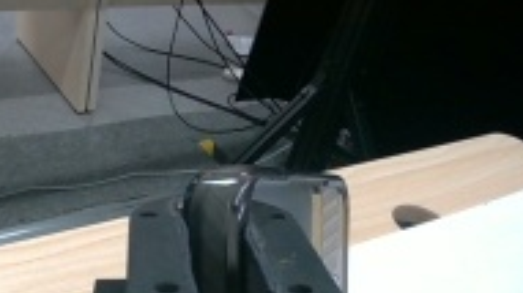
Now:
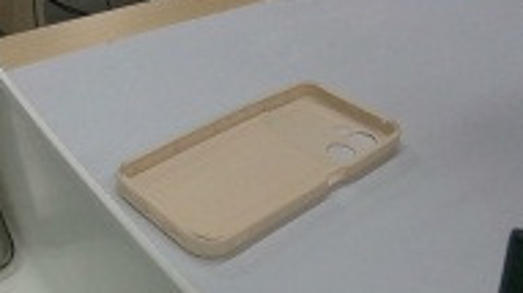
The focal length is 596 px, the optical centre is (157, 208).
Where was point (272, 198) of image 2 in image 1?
out of view
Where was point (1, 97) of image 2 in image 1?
out of view
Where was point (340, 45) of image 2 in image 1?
out of view
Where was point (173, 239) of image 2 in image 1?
out of view
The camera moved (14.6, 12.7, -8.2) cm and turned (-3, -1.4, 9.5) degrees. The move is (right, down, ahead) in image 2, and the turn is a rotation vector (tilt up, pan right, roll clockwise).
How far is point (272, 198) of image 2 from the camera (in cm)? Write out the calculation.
Same point in image 1: out of view, so can't triangulate
Depth by eye: about 32.3 cm
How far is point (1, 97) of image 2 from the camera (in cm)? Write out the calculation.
Same point in image 1: out of view, so can't triangulate
Depth by eye: about 23.5 cm
